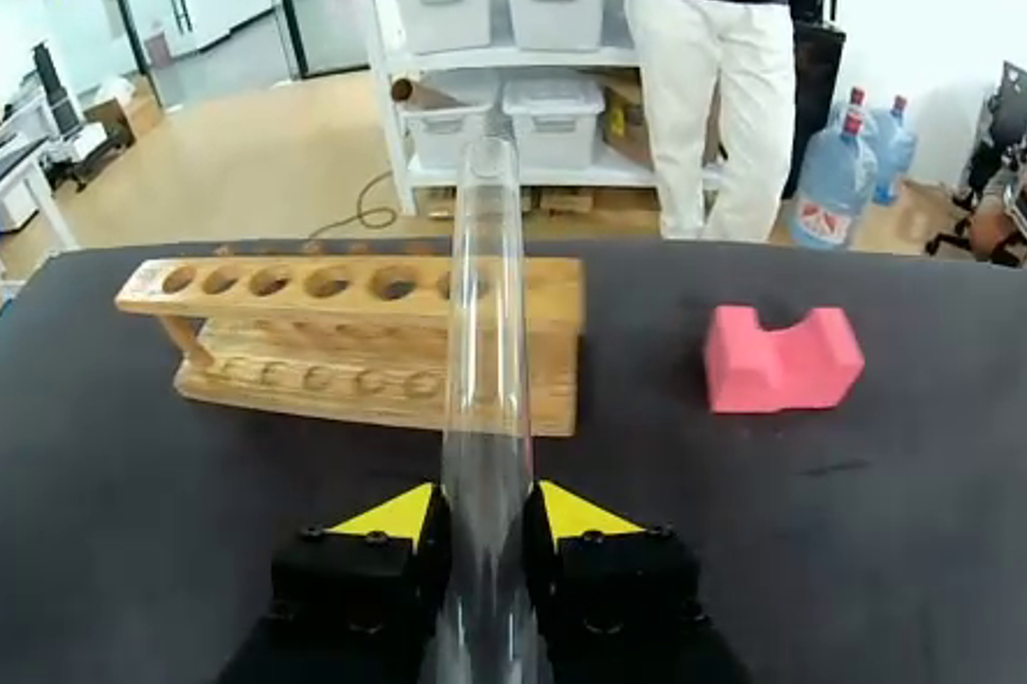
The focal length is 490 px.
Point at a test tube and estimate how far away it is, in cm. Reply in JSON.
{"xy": [481, 464], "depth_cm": 10.5}
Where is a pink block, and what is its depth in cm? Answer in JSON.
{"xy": [780, 355], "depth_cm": 23.4}
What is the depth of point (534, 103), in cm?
138.3
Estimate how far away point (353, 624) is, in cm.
6.4
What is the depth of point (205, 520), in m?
0.20
